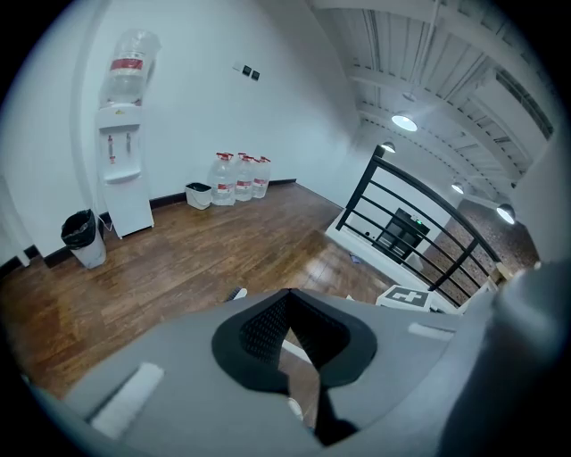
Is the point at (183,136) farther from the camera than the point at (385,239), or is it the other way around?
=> The point at (385,239).
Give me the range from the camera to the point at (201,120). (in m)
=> Approx. 0.9m.
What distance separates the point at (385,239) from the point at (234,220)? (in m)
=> Approx. 7.3m.
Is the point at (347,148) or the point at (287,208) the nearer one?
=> The point at (287,208).
